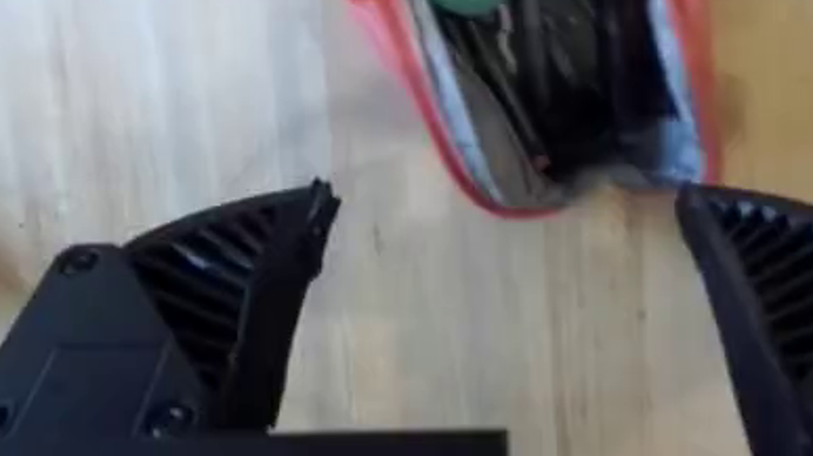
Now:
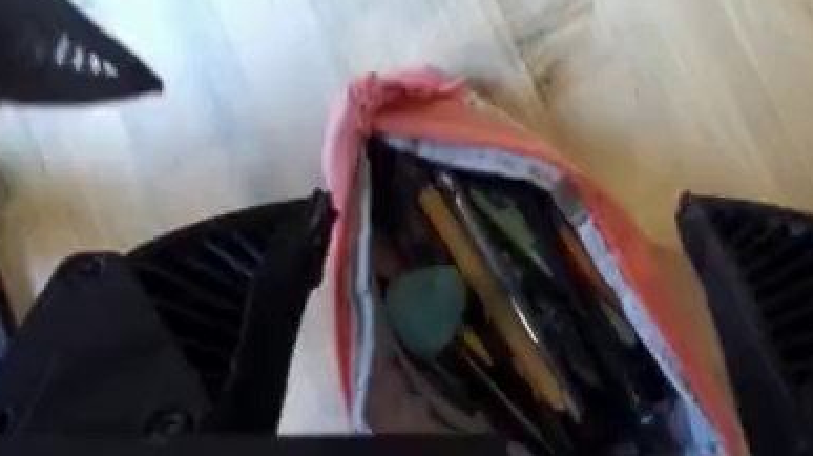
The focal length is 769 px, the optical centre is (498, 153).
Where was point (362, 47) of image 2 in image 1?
out of view
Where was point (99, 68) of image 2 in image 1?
out of view
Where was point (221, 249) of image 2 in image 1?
on the gripper
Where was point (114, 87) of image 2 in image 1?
out of view
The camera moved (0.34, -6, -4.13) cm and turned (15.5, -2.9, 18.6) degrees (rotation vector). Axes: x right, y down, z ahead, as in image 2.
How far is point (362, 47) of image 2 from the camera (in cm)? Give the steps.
Match in image 1: out of view, so can't triangulate
Depth ≈ 40.3 cm
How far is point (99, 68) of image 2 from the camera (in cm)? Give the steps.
Match in image 1: out of view, so can't triangulate
Depth ≈ 28.8 cm
